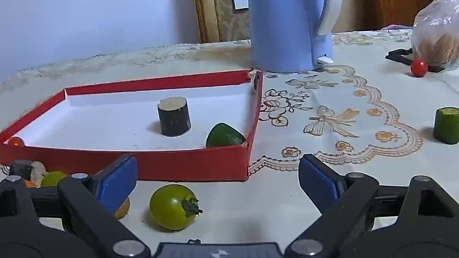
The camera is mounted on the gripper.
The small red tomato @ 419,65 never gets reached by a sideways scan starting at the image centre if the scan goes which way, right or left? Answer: Left.
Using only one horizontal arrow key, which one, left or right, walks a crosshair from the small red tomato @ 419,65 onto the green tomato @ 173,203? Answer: Left.
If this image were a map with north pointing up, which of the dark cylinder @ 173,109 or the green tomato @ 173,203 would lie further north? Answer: The dark cylinder.
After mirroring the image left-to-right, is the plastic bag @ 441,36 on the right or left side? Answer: Left.
